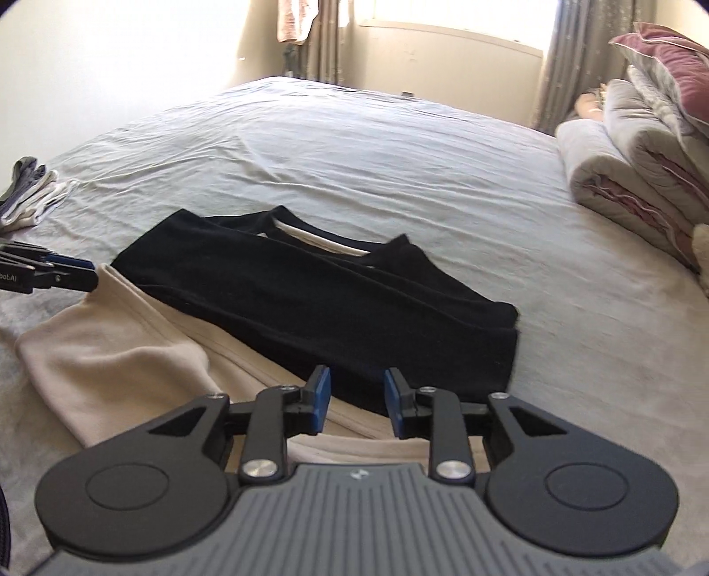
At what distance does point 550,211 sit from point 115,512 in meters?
0.61

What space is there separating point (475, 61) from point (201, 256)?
2.38m

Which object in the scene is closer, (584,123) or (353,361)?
(353,361)

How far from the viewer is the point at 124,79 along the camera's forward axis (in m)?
1.14

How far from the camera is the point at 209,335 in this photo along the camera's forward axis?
0.767ft

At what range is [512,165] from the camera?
661 millimetres

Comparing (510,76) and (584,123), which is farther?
(510,76)

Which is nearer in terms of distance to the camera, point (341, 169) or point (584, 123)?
point (341, 169)

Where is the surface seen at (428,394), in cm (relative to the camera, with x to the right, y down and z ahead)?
(2.1, 3.0, 9.4)

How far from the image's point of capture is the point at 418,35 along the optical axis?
1.81 meters

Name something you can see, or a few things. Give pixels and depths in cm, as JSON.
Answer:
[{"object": "beige garment", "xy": [111, 363], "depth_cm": 16.9}]

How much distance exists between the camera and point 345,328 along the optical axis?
248mm

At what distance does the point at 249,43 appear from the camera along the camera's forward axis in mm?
1778

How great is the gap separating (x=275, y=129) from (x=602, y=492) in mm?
842

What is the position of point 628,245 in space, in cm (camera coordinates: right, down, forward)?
(48.3, -8.7, 43.5)

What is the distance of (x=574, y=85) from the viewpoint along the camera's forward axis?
1.46 metres

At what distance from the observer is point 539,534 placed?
3.6cm

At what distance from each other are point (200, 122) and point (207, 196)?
22.49 inches
